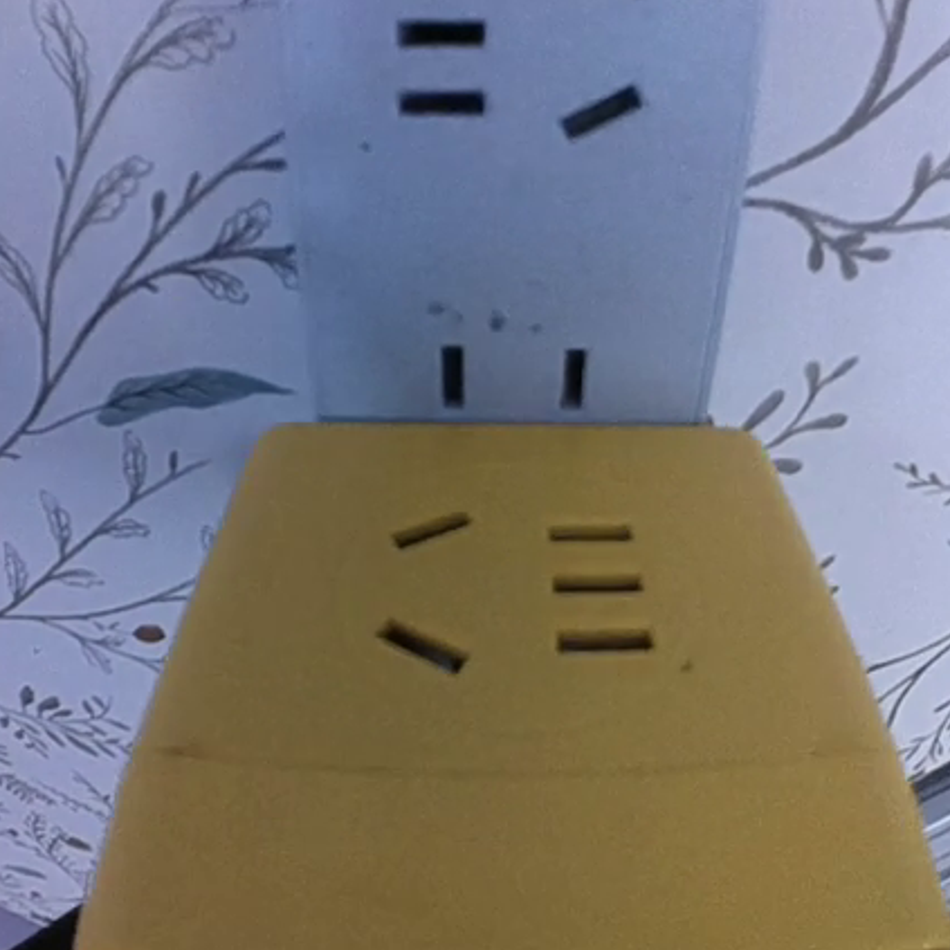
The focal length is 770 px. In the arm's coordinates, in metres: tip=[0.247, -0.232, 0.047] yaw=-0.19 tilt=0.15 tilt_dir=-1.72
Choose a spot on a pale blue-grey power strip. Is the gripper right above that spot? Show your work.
Pale blue-grey power strip: at (522, 131)
Going straight down, the gripper lands at: (503, 562)
Error right in the picture ≈ 0.002 m
Error up in the picture ≈ 0.080 m
Picture right, in the arm's axes = (cos(yaw), sin(yaw)) = (cos(-0.19), sin(-0.19)) = (0.982, -0.189)
Picture up, in the arm's axes = (-sin(yaw), cos(yaw)) = (0.189, 0.982)
Move = error right · picture right + error up · picture up = 0.002 · (0.982, -0.189) + 0.080 · (0.189, 0.982) = (0.017, 0.078) m
Target = tip + move = (0.247, -0.232) + (0.017, 0.078) = (0.264, -0.154) m
Length of the move = √(0.017² + 0.078²) = 0.080 m
Lined up (within 0.02 m)? 0.080 ≥ 0.02, so no
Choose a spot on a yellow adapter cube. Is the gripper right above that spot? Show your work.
Yellow adapter cube: at (510, 715)
Going straight down, the gripper lands at: (503, 562)
Error right in the picture ≈ 0.000 m
Error up in the picture ≈ 0.049 m, after correcting for the viewing angle (in raw pixels, the point is below the landing spot)
Picture right, in the arm's axes = (cos(yaw), sin(yaw)) = (cos(-0.19), sin(-0.19)) = (0.982, -0.189)
Picture up, in the arm's axes = (-sin(yaw), cos(yaw)) = (0.189, 0.982)
Move = error right · picture right + error up · picture up = 0.000 · (0.982, -0.189) + 0.049 · (0.189, 0.982) = (0.009, 0.048) m
Target = tip + move = (0.247, -0.232) + (0.009, 0.048) = (0.256, -0.184) m
Length of the move = √(0.009² + 0.048²) = 0.049 m
Lined up (within 0.02 m)? 0.049 ≥ 0.02, so no
